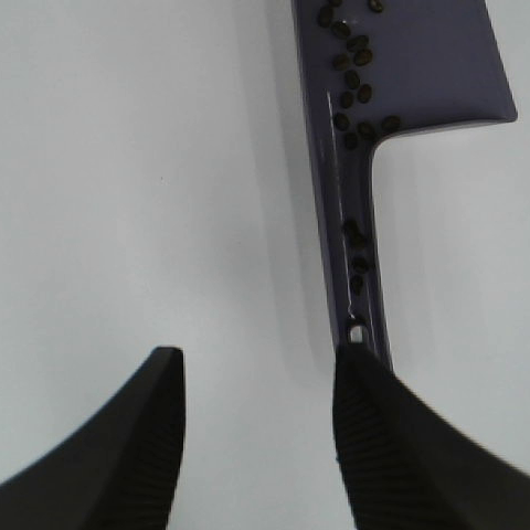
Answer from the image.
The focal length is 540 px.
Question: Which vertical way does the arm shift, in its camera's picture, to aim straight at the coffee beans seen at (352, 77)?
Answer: In the picture, up.

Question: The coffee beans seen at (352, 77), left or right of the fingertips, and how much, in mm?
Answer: 58 mm to the right, approximately.

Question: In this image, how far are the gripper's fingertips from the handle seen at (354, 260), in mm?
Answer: The fingertips are 206 mm from the handle seen at (354, 260).

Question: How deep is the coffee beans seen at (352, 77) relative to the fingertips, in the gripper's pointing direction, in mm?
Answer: 221 mm from the fingertips.

